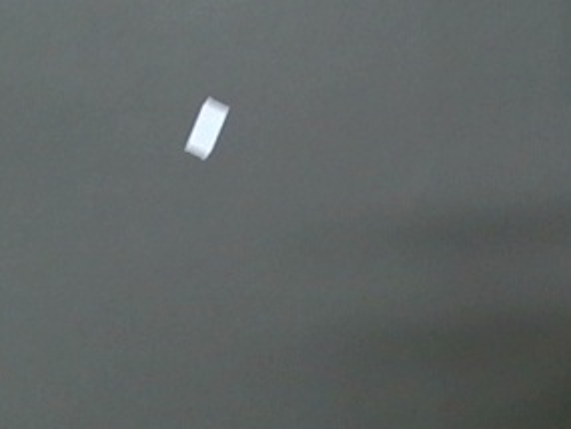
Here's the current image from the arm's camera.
The estimated depth of the point at (451, 83) from the camera is 55.7 cm.
The straight-line distance between the point at (511, 223) and the point at (425, 335) is 11.0 cm.
The vector from the point at (147, 27) to the point at (143, 31) has a length of 0.4 cm.
From the viewpoint of this photo, the point at (143, 31) is 56.3 cm away.
From the viewpoint of this photo, the point at (511, 223) is 57.7 cm away.
The distance between the lens and the point at (377, 179) is 57.6 cm.
From where the picture was taken, the point at (425, 335) is about 60.2 cm away.
